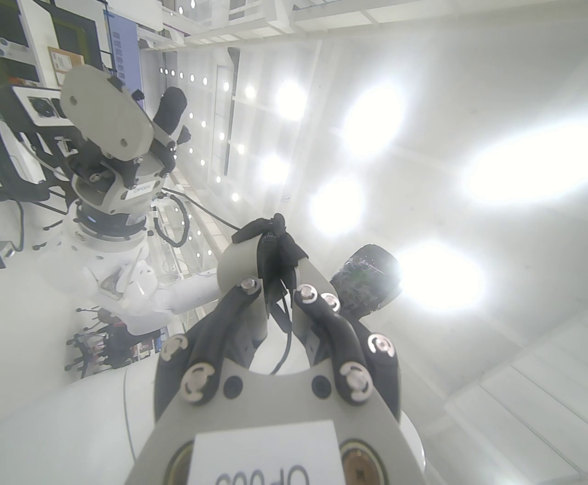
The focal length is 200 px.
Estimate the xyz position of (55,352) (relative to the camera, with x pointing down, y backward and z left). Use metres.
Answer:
(1.112, -2.047, 2.277)

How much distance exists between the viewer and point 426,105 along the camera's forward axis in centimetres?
209.0

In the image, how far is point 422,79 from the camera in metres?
2.081

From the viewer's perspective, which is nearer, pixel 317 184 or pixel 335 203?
pixel 335 203

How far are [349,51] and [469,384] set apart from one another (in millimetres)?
3964

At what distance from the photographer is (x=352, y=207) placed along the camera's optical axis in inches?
111.02

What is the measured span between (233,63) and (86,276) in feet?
19.985

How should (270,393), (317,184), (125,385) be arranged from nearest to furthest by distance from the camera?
(270,393), (125,385), (317,184)

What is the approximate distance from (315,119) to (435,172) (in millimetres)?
1736

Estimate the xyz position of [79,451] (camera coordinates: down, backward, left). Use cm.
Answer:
(25.0, -24.3, 24.2)

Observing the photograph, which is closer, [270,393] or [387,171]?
[270,393]

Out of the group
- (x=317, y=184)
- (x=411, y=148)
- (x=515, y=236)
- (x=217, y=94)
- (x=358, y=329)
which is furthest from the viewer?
(x=217, y=94)

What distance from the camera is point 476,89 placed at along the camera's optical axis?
5.925ft

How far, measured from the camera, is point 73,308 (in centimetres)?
264.4

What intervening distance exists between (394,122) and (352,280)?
2.670 m

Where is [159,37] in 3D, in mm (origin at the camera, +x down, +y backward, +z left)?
(-5318, -5350, 3222)

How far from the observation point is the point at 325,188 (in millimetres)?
3167

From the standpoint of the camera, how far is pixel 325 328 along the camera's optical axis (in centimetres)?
8.0

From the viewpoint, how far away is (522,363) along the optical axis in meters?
1.676

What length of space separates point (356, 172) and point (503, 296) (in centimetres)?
199.7

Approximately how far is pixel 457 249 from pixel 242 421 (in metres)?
2.702

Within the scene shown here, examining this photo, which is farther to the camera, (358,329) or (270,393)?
(358,329)

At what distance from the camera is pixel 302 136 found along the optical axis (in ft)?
10.315
